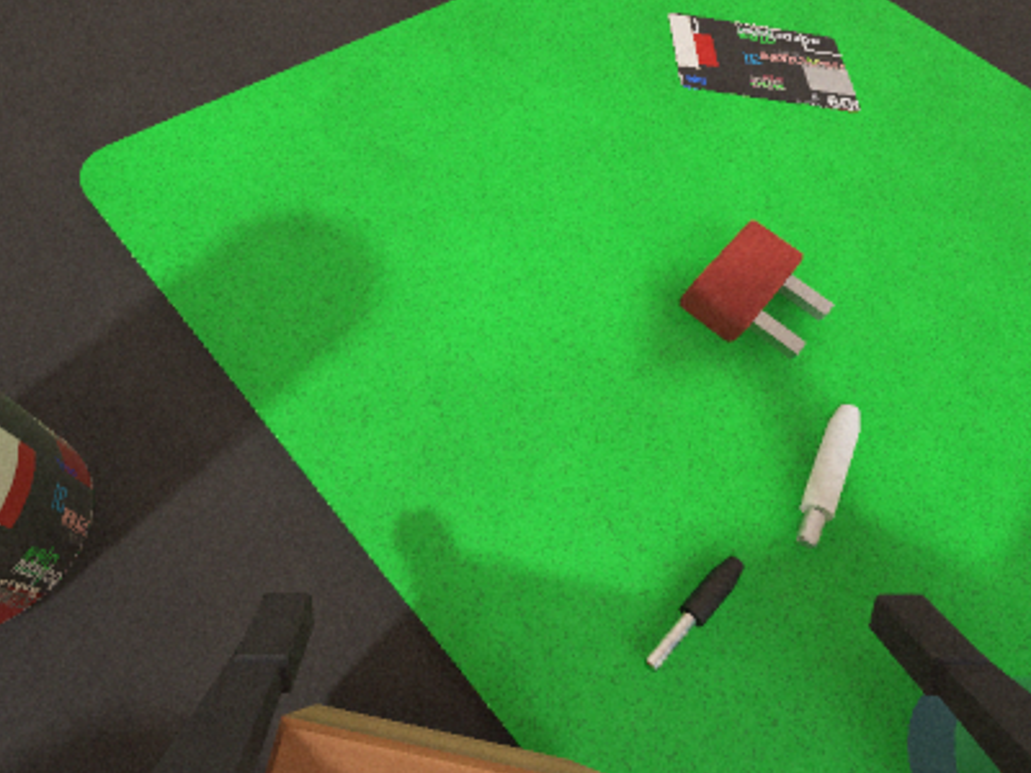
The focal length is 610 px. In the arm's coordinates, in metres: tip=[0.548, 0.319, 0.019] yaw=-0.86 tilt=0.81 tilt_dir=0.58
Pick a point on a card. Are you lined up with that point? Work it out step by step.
Card: pixel (761, 63)
Where the gripper would land, going straight down: (532, 630)
Error right in the picture ≈ 0.122 m
Error up in the picture ≈ 0.245 m
Picture right, in the arm's axes = (cos(yaw), sin(yaw)) = (cos(-0.86), sin(-0.86)) = (0.652, -0.758)
Picture up, in the arm's axes = (-sin(yaw), cos(yaw)) = (0.758, 0.652)
Move = error right · picture right + error up · picture up = 0.122 · (0.652, -0.758) + 0.245 · (0.758, 0.652) = (0.265, 0.067) m
New position = tip + move = (0.548, 0.319) + (0.265, 0.067) = (0.813, 0.386) m
Distance to move = √(0.265² + 0.067²) = 0.273 m
Lined up (within 0.02 m)? 0.273 ≥ 0.02, so no
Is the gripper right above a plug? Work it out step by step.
Plug: pixel (697, 609)
Where the gripper would land, going straight down: (532, 630)
Error right in the picture ≈ 0.044 m
Error up in the picture ≈ 0.005 m
Picture right, in the arm's axes = (cos(yaw), sin(yaw)) = (cos(-0.86), sin(-0.86)) = (0.652, -0.758)
Picture up, in the arm's axes = (-sin(yaw), cos(yaw)) = (0.758, 0.652)
Move = error right · picture right + error up · picture up = 0.044 · (0.652, -0.758) + 0.005 · (0.758, 0.652) = (0.032, -0.030) m
New position = tip + move = (0.548, 0.319) + (0.032, -0.030) = (0.580, 0.289) m
Distance to move = √(0.032² + (-0.030)²) = 0.044 m
Lined up (within 0.02 m)? 0.044 ≥ 0.02, so no
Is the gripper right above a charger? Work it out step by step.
Charger: pixel (751, 287)
Where the gripper would land, going straight down: (532, 630)
Error right in the picture ≈ 0.077 m
Error up in the picture ≈ 0.104 m
Picture right, in the arm's axes = (cos(yaw), sin(yaw)) = (cos(-0.86), sin(-0.86)) = (0.652, -0.758)
Picture up, in the arm's axes = (-sin(yaw), cos(yaw)) = (0.758, 0.652)
Move = error right · picture right + error up · picture up = 0.077 · (0.652, -0.758) + 0.104 · (0.758, 0.652) = (0.129, 0.009) m
New position = tip + move = (0.548, 0.319) + (0.129, 0.009) = (0.677, 0.328) m
Distance to move = √(0.129² + 0.009²) = 0.129 m
Lined up (within 0.02 m)? 0.129 ≥ 0.02, so no
